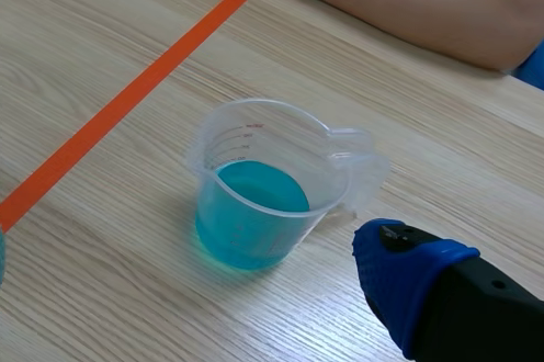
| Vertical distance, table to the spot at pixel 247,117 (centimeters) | 7.6 |
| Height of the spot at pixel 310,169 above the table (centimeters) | 5.4 |
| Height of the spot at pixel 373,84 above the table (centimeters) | 0.0 |
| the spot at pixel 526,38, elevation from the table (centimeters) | 5.3 |
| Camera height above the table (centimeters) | 28.5 |
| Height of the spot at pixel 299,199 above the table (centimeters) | 3.2 |
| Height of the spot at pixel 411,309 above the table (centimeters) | 20.3 |
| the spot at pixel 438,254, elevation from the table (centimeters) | 21.5 |
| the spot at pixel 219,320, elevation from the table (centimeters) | 0.0 |
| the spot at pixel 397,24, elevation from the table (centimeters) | 2.2 |
